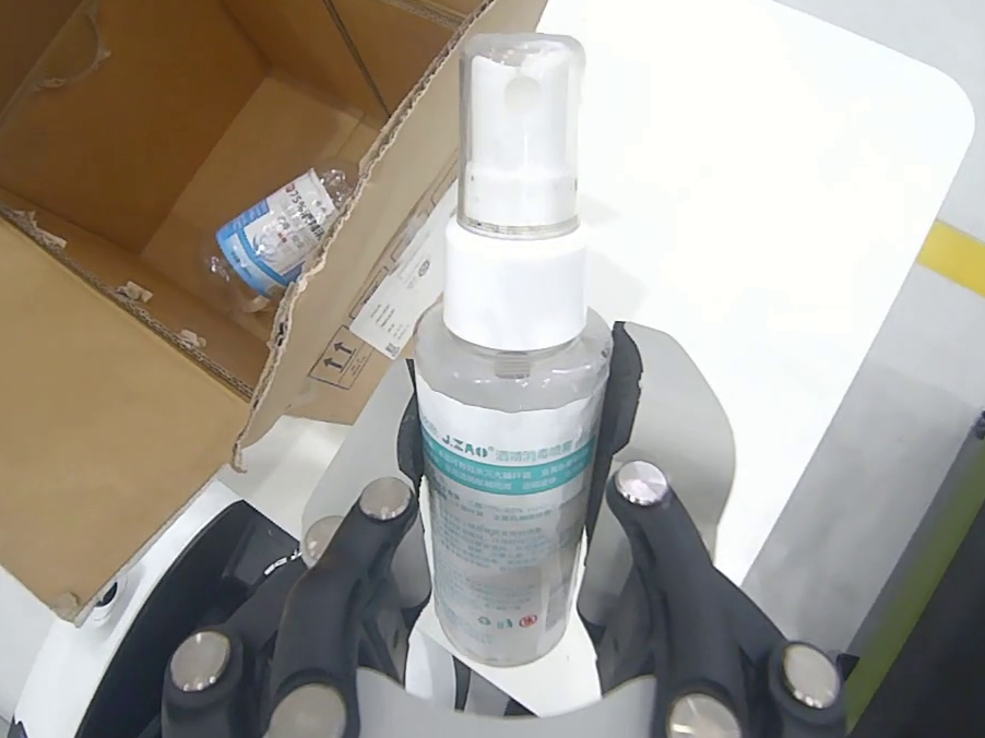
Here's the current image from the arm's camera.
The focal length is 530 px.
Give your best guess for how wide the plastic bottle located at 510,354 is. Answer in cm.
3.7cm
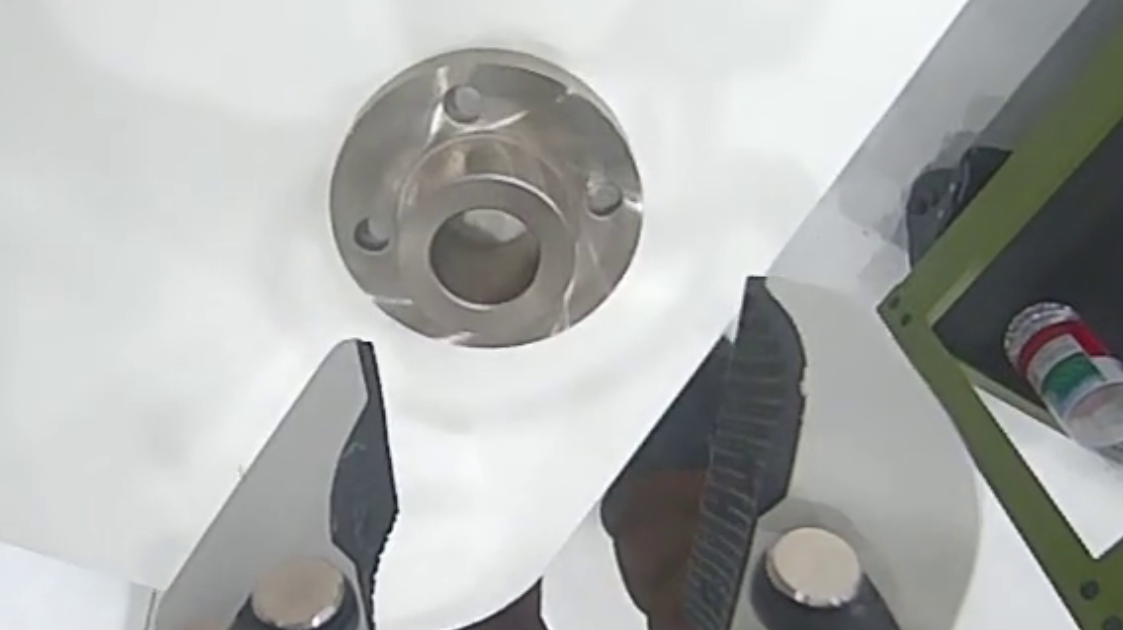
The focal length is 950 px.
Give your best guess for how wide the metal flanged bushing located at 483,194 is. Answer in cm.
5.3cm
